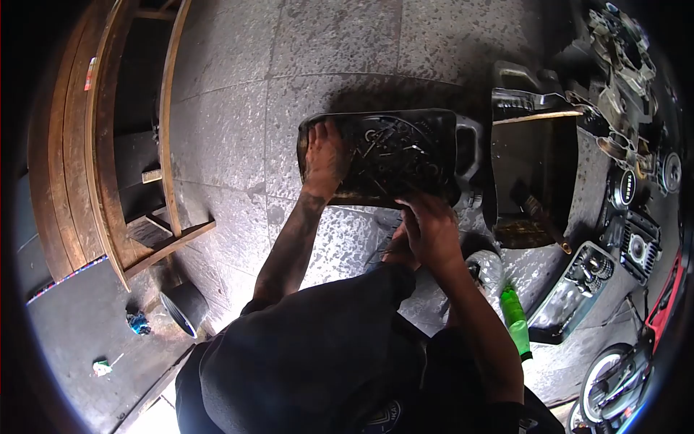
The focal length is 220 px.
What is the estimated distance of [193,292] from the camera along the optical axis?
2.875 ft

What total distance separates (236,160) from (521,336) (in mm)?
822

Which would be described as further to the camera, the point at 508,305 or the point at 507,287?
the point at 507,287

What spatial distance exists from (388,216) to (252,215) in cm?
37.6

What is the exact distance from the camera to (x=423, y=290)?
0.529m

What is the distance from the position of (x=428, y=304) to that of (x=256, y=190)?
549 millimetres

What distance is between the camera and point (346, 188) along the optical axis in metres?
0.472

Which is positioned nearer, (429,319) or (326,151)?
(326,151)

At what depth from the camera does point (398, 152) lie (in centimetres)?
41.6

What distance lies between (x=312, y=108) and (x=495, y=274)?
0.563 metres

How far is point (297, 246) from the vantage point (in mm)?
336

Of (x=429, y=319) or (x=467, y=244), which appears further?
(x=429, y=319)

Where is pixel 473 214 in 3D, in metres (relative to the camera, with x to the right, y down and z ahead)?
(0.245, -0.002, 0.429)

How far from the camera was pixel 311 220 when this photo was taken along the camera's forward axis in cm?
34.2

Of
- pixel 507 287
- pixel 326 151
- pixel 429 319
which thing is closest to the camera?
pixel 326 151

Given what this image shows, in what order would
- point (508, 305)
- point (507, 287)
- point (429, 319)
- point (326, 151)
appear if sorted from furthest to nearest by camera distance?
1. point (429, 319)
2. point (507, 287)
3. point (508, 305)
4. point (326, 151)

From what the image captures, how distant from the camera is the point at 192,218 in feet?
2.204

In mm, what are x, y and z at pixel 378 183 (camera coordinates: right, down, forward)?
(40, -61, 425)

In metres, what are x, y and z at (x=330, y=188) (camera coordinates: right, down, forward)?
(-0.042, -0.042, 0.344)

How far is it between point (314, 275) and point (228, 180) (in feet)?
1.216

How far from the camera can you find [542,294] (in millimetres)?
434

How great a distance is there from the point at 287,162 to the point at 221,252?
45.0cm

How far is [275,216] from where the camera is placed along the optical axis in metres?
0.558
